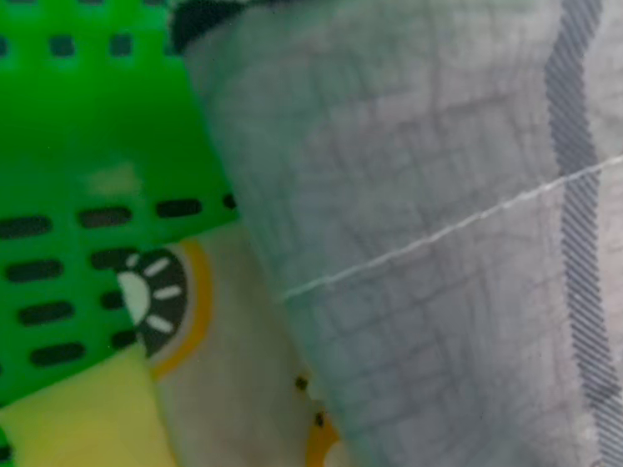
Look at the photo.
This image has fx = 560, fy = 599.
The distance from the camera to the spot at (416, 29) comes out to 6.9 centimetres.
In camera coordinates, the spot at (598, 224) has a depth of 8.5 centimetres.
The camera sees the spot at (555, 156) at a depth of 7.9 centimetres.
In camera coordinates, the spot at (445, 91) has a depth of 7.2 centimetres.
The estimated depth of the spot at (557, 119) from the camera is 7.7 centimetres.
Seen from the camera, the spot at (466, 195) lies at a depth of 7.7 centimetres.
